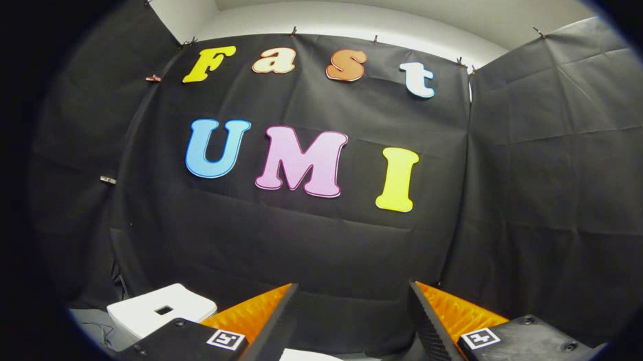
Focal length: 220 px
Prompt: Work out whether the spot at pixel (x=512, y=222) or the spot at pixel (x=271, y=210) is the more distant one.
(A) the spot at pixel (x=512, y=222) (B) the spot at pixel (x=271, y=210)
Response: (B)

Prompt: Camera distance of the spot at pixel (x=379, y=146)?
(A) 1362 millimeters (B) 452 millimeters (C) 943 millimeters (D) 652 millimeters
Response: (C)

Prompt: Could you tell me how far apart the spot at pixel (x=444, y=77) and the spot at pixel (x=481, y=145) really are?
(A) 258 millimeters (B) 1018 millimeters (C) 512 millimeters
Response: (C)

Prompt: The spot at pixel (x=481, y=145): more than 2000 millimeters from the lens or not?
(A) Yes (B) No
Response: (B)

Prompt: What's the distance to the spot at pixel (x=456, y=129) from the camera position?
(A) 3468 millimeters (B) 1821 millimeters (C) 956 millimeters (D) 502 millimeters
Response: (C)

